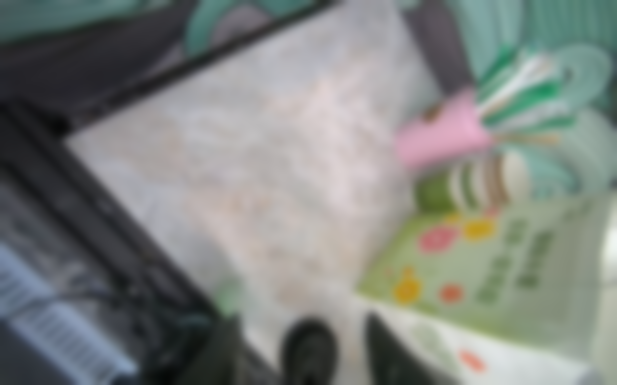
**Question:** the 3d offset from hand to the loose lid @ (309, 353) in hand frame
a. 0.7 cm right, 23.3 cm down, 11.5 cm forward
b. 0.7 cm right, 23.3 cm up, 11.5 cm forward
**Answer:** a

